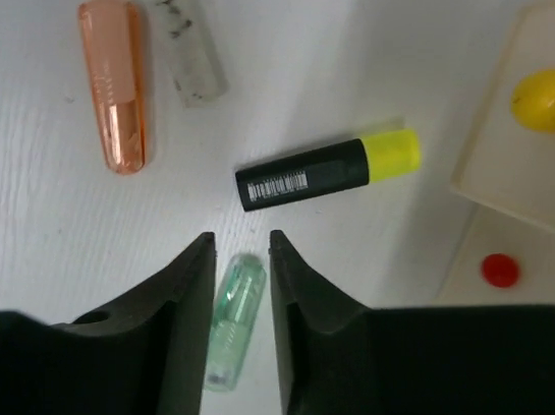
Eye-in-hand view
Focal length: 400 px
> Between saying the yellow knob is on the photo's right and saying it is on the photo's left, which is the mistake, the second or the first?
the second
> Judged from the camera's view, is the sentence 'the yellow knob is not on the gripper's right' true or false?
false
